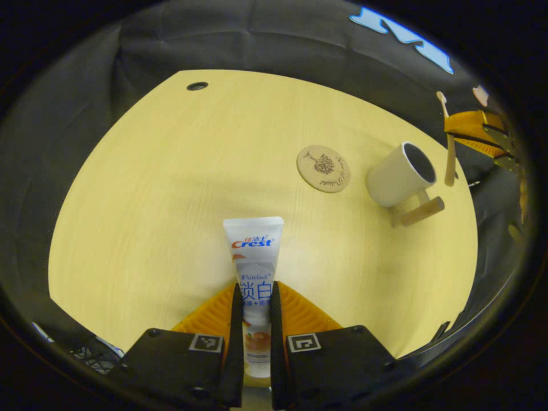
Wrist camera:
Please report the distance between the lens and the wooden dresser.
No wooden dresser in view, so I can't say.
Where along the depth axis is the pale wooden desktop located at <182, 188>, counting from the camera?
roughly 0.228 m
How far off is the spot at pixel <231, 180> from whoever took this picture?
roughly 0.246 m
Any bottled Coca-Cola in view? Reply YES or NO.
NO
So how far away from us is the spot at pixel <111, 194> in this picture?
roughly 0.195 m
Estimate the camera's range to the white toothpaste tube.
roughly 0.113 m
